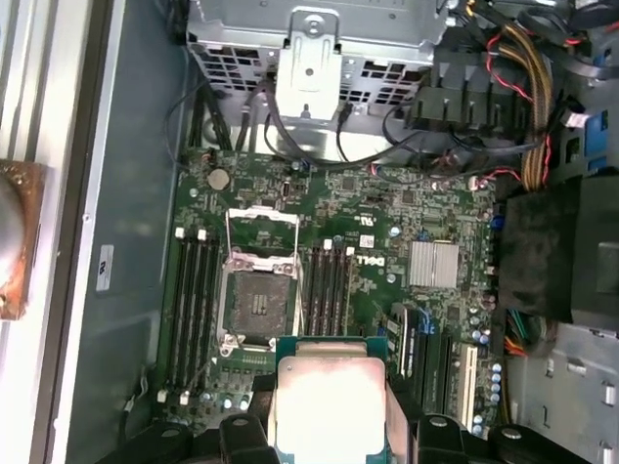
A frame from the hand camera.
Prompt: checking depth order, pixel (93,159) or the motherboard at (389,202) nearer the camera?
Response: Pixel (93,159) sits closer.

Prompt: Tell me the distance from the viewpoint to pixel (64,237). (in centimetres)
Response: That's 21.6 cm.

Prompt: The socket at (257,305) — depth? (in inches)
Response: The socket at (257,305) sits about 14.3 in away.

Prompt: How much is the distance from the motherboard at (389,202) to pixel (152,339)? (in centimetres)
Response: They're about 25.6 cm apart.

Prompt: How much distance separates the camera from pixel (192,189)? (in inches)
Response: Maybe 14.6 in.

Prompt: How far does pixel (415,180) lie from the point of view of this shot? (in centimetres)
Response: I'd say 37.5 cm.

